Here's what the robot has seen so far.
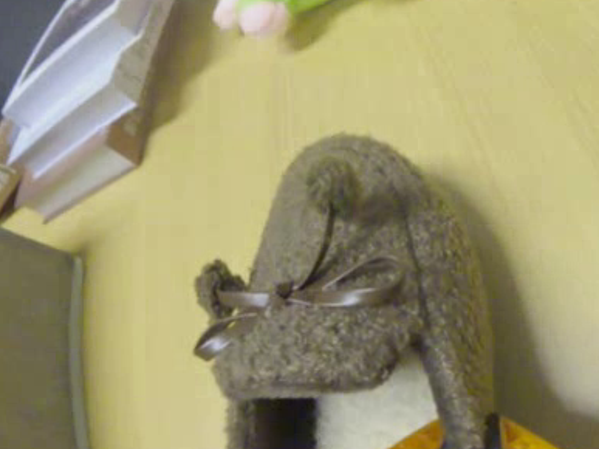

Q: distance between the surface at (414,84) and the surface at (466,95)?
approx. 1.6 in

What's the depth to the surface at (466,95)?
approx. 11.3 in

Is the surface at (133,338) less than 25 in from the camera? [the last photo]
yes

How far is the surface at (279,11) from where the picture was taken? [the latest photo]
approx. 14.5 in

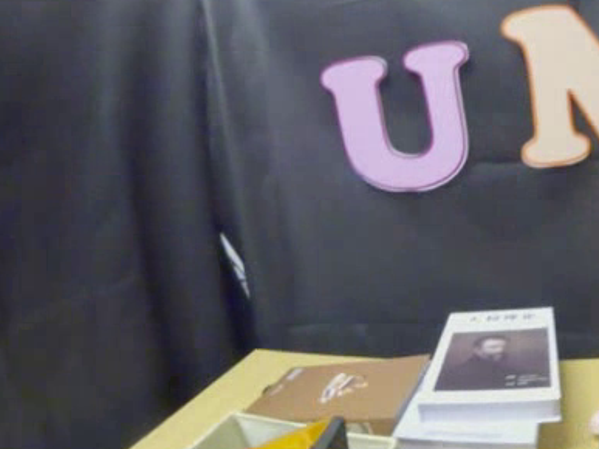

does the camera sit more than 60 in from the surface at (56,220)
no

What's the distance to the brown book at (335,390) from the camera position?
approx. 27.2 in

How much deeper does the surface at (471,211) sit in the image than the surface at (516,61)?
approx. 4.9 in

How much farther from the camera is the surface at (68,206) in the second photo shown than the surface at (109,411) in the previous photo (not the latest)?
21.1 in

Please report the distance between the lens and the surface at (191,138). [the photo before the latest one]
approx. 16.4 in

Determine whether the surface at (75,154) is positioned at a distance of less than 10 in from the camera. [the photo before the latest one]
no

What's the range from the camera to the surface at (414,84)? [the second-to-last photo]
approx. 12.3 in

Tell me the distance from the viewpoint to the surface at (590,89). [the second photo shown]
approx. 28.9 in

